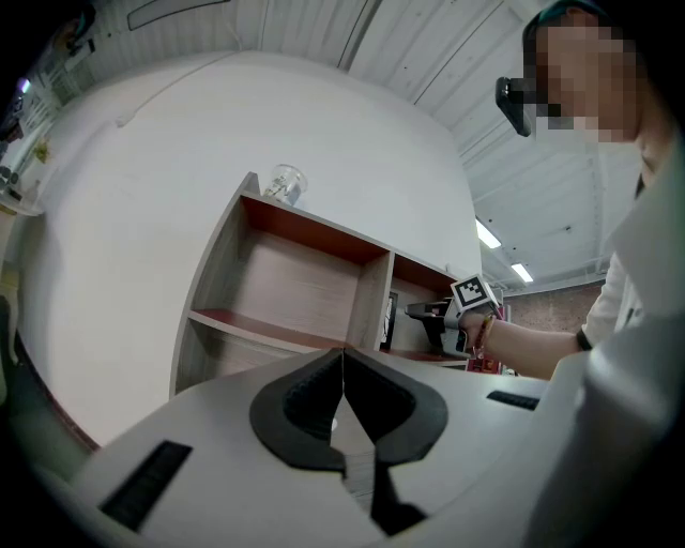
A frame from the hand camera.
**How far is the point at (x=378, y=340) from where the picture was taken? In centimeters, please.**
26.4 cm

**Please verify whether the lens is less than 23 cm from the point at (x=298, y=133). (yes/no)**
no

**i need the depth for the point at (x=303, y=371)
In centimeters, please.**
7.2 cm

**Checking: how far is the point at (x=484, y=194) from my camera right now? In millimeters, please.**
1530 mm

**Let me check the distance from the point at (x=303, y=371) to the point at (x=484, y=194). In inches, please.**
100.2 in

